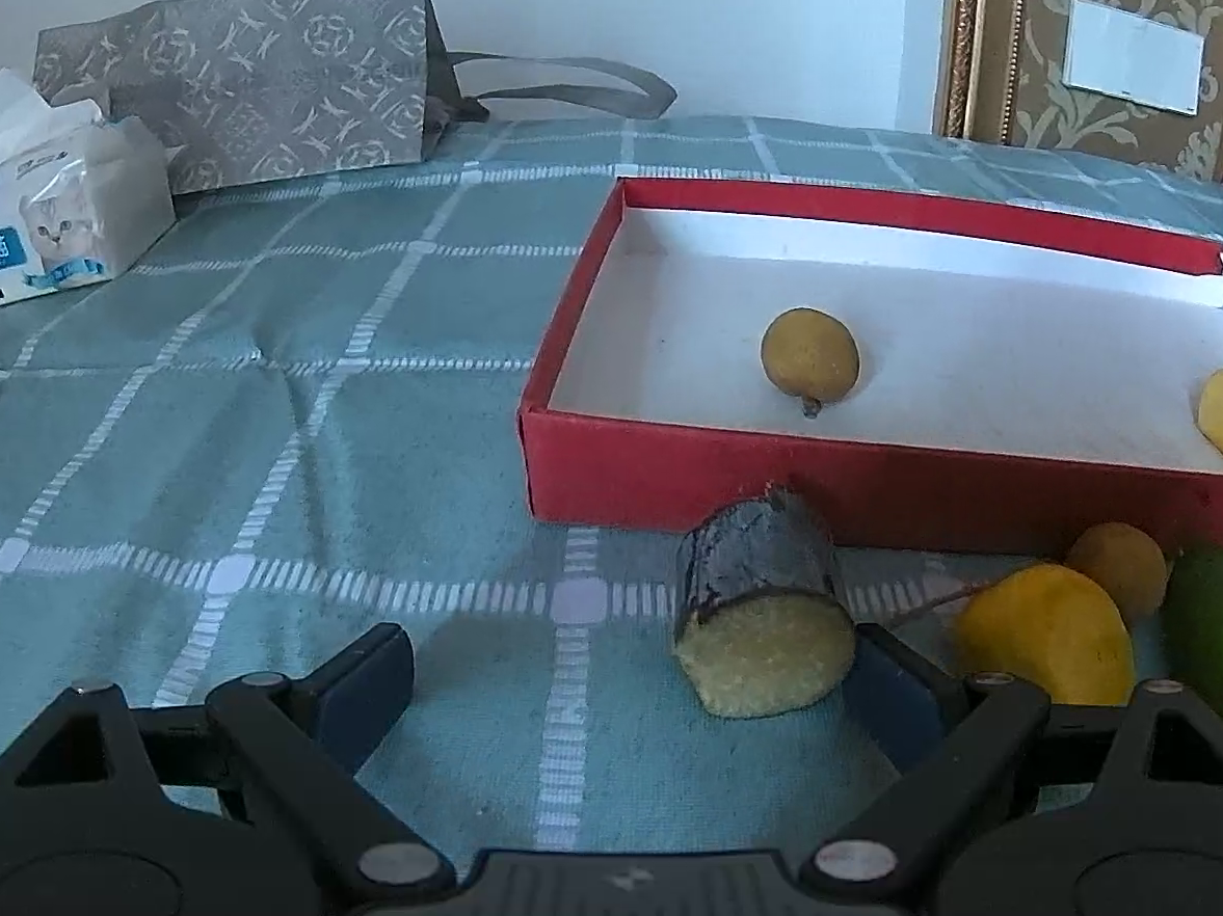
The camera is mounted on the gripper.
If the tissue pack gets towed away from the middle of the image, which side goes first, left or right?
left
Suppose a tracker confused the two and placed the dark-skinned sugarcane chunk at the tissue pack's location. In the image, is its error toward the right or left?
left
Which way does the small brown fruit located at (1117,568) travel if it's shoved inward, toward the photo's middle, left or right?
left
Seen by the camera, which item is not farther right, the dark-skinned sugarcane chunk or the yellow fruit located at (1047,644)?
the dark-skinned sugarcane chunk
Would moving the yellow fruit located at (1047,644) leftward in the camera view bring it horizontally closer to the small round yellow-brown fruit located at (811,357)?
yes
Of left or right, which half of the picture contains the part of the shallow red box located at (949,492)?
right
